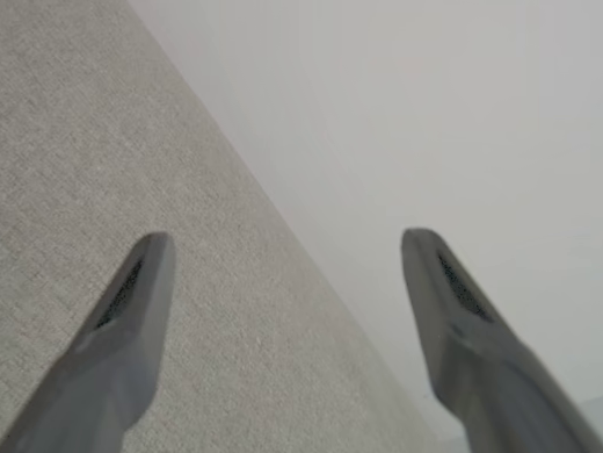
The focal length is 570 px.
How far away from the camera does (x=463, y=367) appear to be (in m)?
0.082

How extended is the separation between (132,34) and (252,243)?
160mm

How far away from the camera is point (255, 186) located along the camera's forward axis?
44.1cm

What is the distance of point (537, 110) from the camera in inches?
22.56

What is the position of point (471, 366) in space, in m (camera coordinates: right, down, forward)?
(0.023, 0.019, 0.081)

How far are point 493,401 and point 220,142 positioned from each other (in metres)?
0.370

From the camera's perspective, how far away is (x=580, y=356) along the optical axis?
77.6cm

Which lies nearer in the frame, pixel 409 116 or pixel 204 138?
pixel 204 138

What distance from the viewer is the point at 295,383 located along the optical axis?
356mm

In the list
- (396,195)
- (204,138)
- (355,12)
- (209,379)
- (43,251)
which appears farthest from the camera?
(396,195)

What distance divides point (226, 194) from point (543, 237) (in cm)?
42.6

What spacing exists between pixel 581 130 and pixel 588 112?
0.021 m

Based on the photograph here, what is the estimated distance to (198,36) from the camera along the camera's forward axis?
1.746ft

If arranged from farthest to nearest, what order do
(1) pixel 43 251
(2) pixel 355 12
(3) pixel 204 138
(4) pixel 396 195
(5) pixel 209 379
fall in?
(4) pixel 396 195
(2) pixel 355 12
(3) pixel 204 138
(5) pixel 209 379
(1) pixel 43 251

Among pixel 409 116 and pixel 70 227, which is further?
pixel 409 116

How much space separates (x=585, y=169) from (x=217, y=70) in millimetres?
395

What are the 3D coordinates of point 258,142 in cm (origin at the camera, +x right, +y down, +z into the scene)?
(-4.7, -8.8, 59.8)

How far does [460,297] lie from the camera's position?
3.54 inches

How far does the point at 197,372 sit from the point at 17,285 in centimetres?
9.8

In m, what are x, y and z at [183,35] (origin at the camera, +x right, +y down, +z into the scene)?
(-0.113, -0.181, 0.531)

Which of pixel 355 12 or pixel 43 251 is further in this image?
pixel 355 12

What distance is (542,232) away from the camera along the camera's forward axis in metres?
0.659

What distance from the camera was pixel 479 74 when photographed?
21.70 inches
